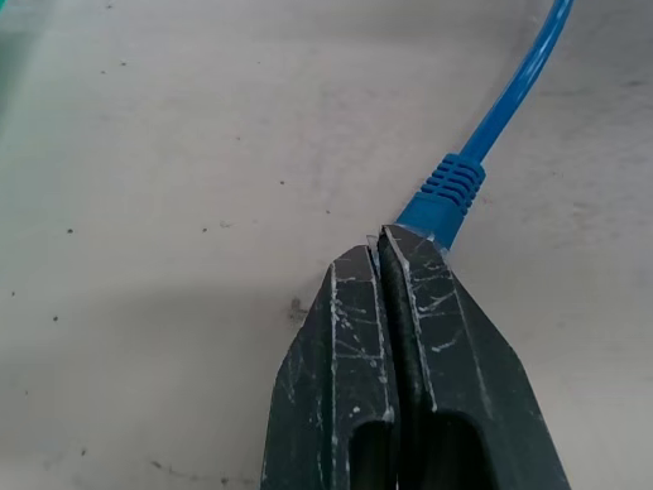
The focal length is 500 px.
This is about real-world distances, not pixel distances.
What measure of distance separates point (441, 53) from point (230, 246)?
0.080 m

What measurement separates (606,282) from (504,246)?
0.022 meters

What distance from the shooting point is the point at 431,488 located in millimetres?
62

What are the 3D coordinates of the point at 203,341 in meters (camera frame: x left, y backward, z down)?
(0.025, -0.102, 0.020)

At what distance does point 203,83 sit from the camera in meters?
0.138

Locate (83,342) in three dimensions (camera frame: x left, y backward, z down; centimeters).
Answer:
(5.1, -10.4, 2.0)

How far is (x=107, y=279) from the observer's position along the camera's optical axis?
0.111 m

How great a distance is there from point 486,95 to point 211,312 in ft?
0.288

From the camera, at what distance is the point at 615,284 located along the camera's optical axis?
10.4cm

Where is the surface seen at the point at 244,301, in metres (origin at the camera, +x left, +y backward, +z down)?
(0.017, -0.106, 0.012)

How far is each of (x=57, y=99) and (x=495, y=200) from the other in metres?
0.122

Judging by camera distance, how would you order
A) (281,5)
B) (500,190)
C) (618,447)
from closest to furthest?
(618,447) → (500,190) → (281,5)

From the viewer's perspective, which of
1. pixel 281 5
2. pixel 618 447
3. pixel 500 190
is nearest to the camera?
pixel 618 447

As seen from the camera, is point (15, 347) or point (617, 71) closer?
point (15, 347)

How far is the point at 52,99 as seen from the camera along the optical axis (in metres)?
0.140

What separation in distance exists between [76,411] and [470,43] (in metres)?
0.132

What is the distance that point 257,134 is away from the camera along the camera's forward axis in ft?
0.421

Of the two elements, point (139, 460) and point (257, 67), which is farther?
point (257, 67)

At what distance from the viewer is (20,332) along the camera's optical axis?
10.6 cm

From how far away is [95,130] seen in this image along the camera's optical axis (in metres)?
0.133

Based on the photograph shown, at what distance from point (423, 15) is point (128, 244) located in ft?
0.344

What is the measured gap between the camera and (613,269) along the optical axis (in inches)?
4.16

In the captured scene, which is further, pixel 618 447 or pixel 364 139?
pixel 364 139
